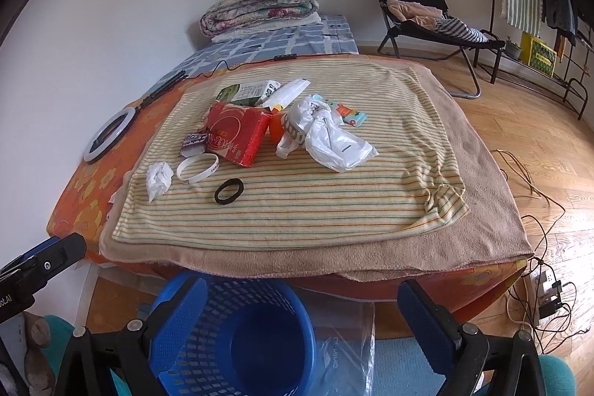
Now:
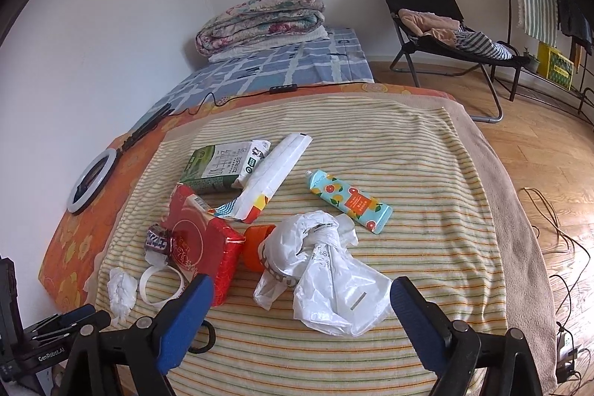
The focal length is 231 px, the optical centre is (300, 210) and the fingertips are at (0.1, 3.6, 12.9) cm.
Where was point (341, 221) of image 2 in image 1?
[332, 112]
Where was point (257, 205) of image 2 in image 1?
[276, 107]
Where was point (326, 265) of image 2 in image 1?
[324, 126]
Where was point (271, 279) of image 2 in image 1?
[288, 138]
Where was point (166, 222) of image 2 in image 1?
[204, 126]
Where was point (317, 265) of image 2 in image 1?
[319, 125]
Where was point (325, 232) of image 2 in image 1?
[323, 111]
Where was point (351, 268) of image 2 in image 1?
[340, 131]
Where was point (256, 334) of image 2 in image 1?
[275, 181]
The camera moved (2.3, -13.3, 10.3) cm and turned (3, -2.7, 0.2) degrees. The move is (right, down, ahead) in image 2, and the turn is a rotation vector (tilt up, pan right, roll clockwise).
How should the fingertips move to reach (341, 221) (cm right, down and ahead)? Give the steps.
Same point in image 1: (332, 112)
Lens distortion: too large to triangulate
Depth by eye ≈ 21.1 cm
Right of the camera = (x - centre x) · depth / focal length = (341 - 300) · 21.1 / 231 = 3.7 cm
Down from the camera = (y - centre y) · depth / focal length = (221 - 210) · 21.1 / 231 = 1.0 cm
From the fingertips = (right, down, depth) - fingertips = (3.7, 1.0, 21.1) - (0.1, 3.6, 12.9) = (3.6, -2.6, 8.2) cm
Between the fingers? no
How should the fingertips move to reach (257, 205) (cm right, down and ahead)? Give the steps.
Same point in image 1: (276, 107)
Lens distortion: too large to triangulate
Depth by eye ≈ 23.3 cm
Right of the camera = (x - centre x) · depth / focal length = (257 - 300) · 23.3 / 231 = -4.3 cm
Down from the camera = (y - centre y) · depth / focal length = (205 - 210) · 23.3 / 231 = -0.5 cm
From the fingertips = (right, down, depth) - fingertips = (-4.3, -0.5, 23.3) - (0.1, 3.6, 12.9) = (-4.4, -4.1, 10.4) cm
Between the fingers? no
